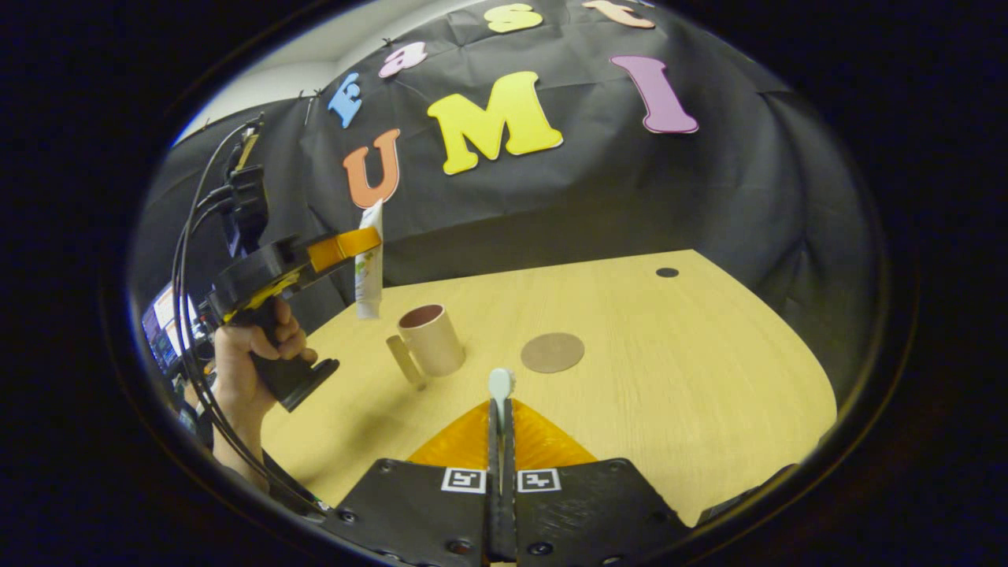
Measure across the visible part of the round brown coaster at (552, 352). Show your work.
Real span ≈ 9.0 cm
Edges: (521, 359), (584, 346)
Span in pixels = √((584 − 521)² + (359 − 346)²) = 64 px
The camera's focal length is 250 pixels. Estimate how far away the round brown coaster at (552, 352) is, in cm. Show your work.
Depth = focal length × real span / span in pixels = 250 × 9.0 / 64 = 35.2 cm
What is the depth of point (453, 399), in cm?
28.7
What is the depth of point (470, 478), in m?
0.062
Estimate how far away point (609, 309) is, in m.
0.415
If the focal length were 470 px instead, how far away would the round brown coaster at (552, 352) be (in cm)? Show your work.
Depth = focal length × real span / span in pixels = 470 × 9.0 / 64 = 66.1 cm
